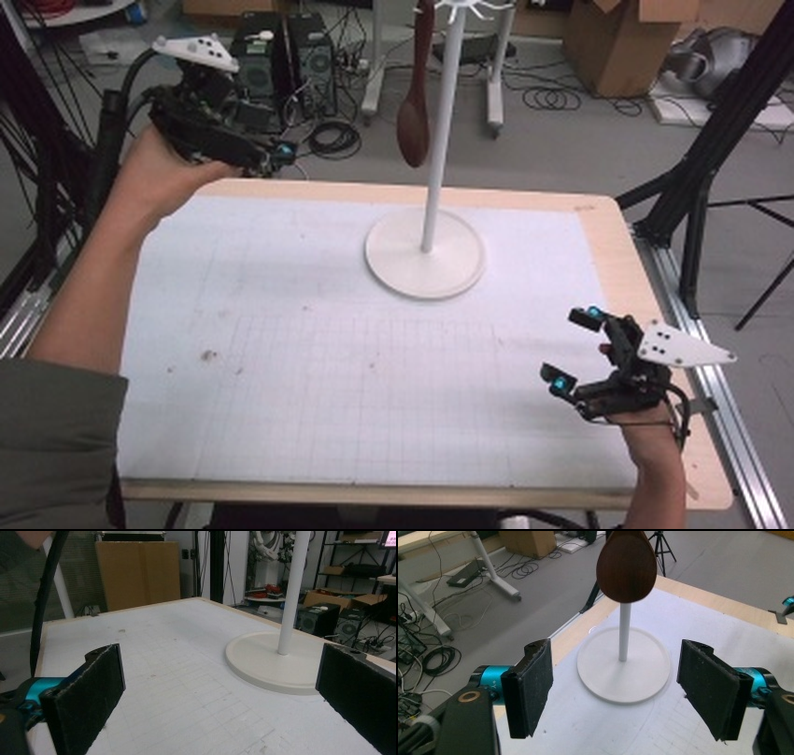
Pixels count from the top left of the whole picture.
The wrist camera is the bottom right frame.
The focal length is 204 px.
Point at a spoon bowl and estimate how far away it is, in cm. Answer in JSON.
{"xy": [626, 570], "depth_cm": 24.3}
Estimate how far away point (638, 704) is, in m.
0.403
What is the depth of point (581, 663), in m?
0.461
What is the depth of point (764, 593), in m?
1.566
